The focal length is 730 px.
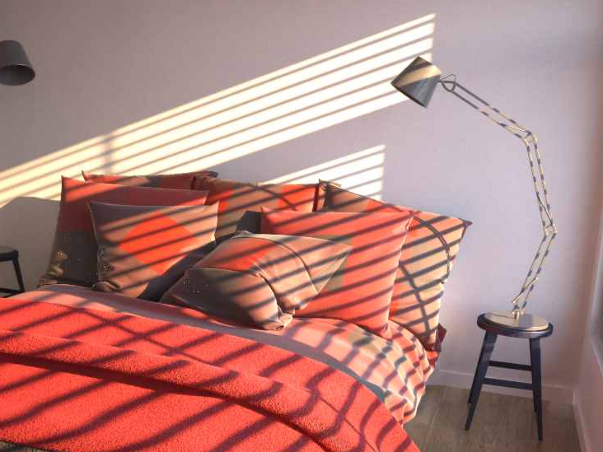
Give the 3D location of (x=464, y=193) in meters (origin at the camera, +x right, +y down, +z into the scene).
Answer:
(0.81, -0.16, 3.65)

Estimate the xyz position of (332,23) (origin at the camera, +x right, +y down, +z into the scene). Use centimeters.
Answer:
(16, -102, 375)

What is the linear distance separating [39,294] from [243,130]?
1.44 metres

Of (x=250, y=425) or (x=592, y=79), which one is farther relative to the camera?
(x=592, y=79)

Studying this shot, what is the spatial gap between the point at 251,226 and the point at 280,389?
1.65 metres

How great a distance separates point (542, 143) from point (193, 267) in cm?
177

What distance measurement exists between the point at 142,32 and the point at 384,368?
2.37 m

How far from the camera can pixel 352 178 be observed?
3805mm

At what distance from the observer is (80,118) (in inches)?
166

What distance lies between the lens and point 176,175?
3867 mm

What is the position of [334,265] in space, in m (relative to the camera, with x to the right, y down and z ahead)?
(0.14, 0.17, 3.07)

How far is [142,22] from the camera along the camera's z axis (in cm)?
404

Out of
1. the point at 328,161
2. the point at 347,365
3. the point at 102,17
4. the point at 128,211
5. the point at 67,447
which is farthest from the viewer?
the point at 102,17

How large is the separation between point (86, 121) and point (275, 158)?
1.14 m

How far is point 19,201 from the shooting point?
4.40 m

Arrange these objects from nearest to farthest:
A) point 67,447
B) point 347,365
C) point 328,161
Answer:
point 67,447 → point 347,365 → point 328,161

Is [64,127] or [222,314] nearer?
[222,314]

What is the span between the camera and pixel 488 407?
3484 millimetres

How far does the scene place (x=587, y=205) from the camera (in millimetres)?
3486

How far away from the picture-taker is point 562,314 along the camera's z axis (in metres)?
3.57

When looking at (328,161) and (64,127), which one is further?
(64,127)

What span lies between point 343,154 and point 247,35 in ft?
2.63

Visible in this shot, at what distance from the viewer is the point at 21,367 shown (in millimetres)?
2133
